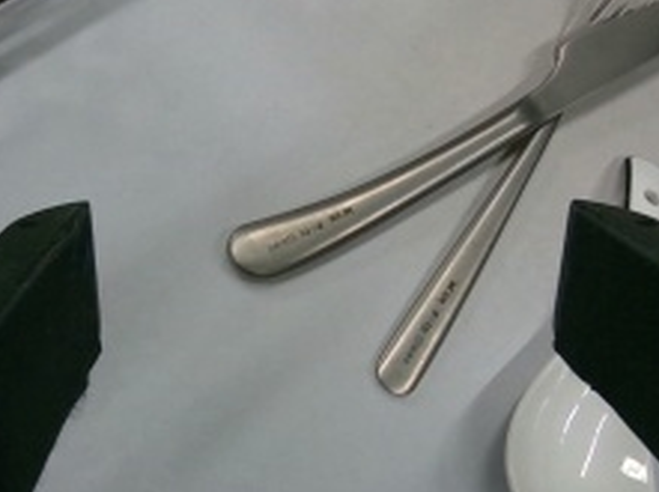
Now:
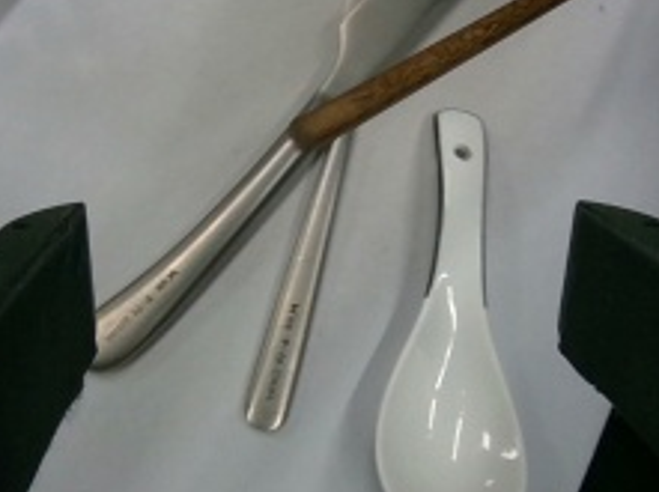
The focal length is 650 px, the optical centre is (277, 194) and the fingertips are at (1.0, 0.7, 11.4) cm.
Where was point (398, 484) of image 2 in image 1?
[523, 487]
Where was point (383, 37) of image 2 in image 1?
[595, 71]
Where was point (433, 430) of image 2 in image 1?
[566, 443]
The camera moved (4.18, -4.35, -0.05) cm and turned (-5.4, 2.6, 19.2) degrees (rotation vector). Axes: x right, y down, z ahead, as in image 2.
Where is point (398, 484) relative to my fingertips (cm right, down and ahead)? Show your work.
In image 1: (523, 487)
Lens distortion: small
With the camera's turn undone = (523, 487) rotated by (5.4, -2.6, -19.2) degrees = (552, 326)
Parallax in y = 326 - 484 = -158 px
Pixels from centre = 326 - 194 = 132 px
Depth = (focal length × move down - pixels from centre × move ahead) / parallax = (650 × (-4.35) - 132 × (-0.05)) / (-158) = (-2827.5 - (-6.6)) / (-158) = -2820.9 / (-158) = 17.9 cm
Right of the camera = (x - centre x) × depth / focal length = (398 - 277) × 17.9 / 650 = 3.3 cm
Down from the camera = (y - centre y) × depth / focal length = (484 - 194) × 17.9 / 650 = 8.0 cm
From the fingertips = (right, down, depth) - fingertips = (3.3, 8.0, 17.9) - (1.0, 0.7, 11.4) = (2.3, 7.3, 6.5) cm
Would closing now pinch that exact spot? no
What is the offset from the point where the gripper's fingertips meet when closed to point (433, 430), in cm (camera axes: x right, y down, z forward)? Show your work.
In image 1: (566, 443)
Lens distortion: small
With the camera's turn undone = (566, 443) rotated by (5.4, -2.6, -19.2) degrees = (578, 274)
Parallax in y = 274 - 430 = -156 px
Pixels from centre = 274 - 194 = 80 px
Depth = (focal length × move down - pixels from centre × move ahead) / parallax = (650 × (-4.35) - 80 × (-0.05)) / (-156) = (-2827.5 - (-4)) / (-156) = -2823.5 / (-156) = 18.1 cm
Right of the camera = (x - centre x) × depth / focal length = (433 - 277) × 18.1 / 650 = 4.3 cm
Down from the camera = (y - centre y) × depth / focal length = (430 - 194) × 18.1 / 650 = 6.6 cm
From the fingertips = (right, down, depth) - fingertips = (4.3, 6.6, 18.1) - (1.0, 0.7, 11.4) = (3.3, 5.9, 6.7) cm
Would closing now pinch that exact spot? no
